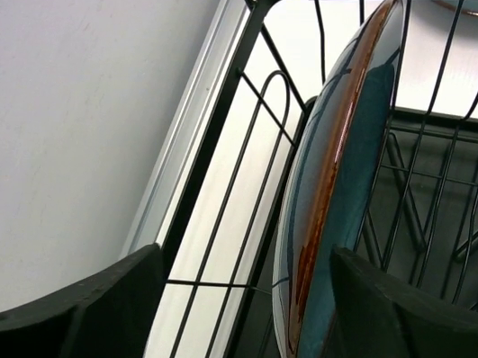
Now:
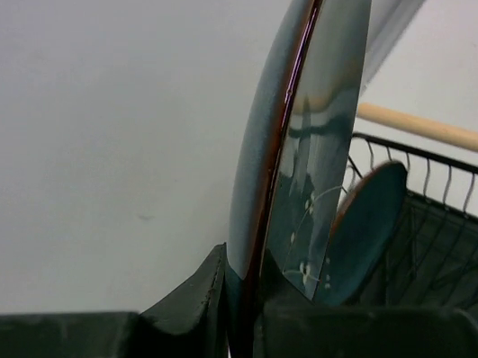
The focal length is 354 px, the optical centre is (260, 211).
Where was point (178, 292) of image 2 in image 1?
on the gripper
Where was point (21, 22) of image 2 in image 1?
out of view
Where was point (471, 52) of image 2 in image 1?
out of view
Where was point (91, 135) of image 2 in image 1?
out of view
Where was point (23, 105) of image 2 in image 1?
out of view
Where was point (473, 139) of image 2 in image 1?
out of view
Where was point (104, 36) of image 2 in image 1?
out of view
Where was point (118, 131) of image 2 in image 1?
out of view
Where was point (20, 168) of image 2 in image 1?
out of view
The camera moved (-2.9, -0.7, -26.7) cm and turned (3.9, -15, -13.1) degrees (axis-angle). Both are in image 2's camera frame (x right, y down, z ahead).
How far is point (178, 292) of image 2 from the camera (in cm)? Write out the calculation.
Match in image 1: it moves with the camera, so can't triangulate
Depth: about 9.4 cm
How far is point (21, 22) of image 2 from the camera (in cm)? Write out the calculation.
Match in image 1: out of view, so can't triangulate
Depth: about 37.6 cm
